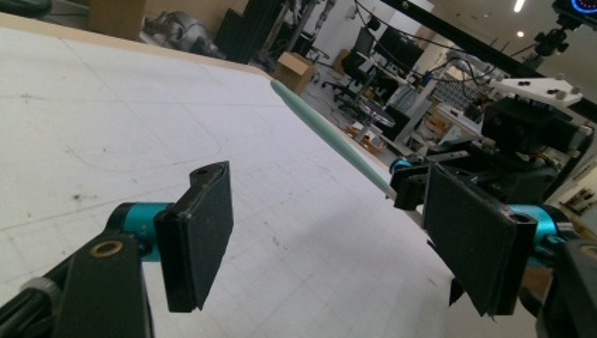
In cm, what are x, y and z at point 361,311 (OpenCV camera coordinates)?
(5.0, 11.5, 24.5)

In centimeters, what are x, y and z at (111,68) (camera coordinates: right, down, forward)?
(-21.8, -11.8, 35.5)

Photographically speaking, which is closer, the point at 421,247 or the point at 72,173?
the point at 72,173

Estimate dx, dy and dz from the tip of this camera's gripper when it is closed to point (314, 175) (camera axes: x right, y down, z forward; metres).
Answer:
(0.012, 0.001, 0.295)

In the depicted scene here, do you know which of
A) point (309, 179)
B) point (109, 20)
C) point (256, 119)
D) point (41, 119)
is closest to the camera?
point (41, 119)

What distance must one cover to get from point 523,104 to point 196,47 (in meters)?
2.447

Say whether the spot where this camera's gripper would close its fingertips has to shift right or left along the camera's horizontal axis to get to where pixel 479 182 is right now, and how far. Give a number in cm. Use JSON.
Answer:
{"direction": "right", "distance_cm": 12.6}

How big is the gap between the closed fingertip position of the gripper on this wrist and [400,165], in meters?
0.131

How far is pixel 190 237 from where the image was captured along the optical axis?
6.7 cm

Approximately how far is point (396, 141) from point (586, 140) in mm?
3424

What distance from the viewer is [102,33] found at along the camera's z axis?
192.2cm

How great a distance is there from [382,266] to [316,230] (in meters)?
0.080

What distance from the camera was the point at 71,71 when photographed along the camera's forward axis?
30.8cm

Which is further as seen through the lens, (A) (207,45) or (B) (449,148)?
(A) (207,45)

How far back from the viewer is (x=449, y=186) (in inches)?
3.58

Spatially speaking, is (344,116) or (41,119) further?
(344,116)

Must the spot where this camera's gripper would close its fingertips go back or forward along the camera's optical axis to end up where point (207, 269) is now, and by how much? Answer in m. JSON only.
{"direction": "back", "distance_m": 0.037}

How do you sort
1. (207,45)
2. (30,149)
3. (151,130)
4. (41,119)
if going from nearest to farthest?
(30,149), (41,119), (151,130), (207,45)

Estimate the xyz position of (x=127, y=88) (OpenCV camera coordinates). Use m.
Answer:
(-0.191, -0.090, 0.339)

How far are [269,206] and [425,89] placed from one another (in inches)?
140.37

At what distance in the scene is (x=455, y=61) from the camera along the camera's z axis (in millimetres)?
3079

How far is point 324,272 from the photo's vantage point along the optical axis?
26.2 cm

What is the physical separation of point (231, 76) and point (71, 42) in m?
0.253

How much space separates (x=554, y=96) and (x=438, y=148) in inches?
3.27

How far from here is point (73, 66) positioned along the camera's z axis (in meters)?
0.317

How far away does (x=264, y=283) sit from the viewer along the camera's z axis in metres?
0.218

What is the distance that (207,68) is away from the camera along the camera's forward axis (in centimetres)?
53.2
